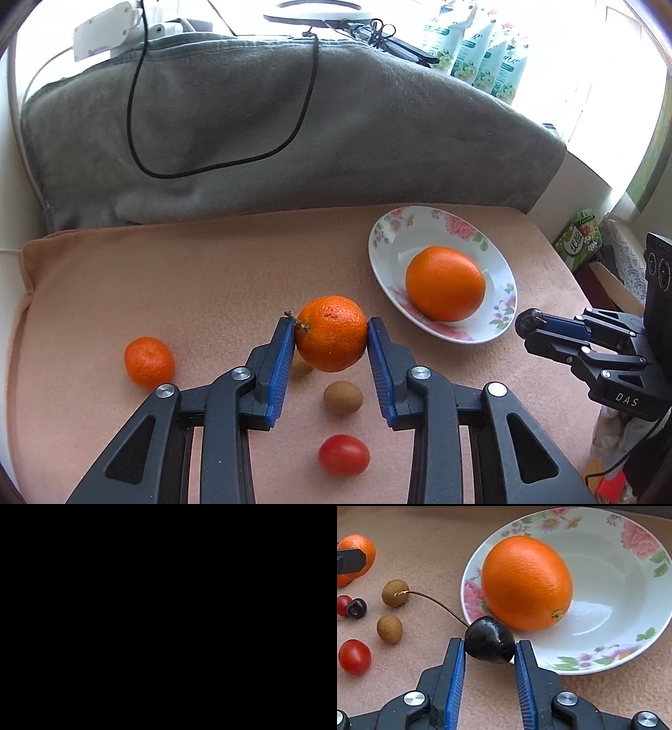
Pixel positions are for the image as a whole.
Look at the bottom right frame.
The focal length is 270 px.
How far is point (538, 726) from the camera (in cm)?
6.8
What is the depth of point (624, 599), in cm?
20.0
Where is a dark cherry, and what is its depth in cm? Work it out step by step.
Location: (489, 639)
Edge pixels: (465, 634), (515, 644)
Apparent size = √((515 − 465)² + (644 − 634)²) = 51 px
Physical size ≈ 2.3 cm
Distance = focal length × physical size ÷ apparent size = 270 × 2.3 ÷ 51 = 12.2 cm
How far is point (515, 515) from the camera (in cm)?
31.7
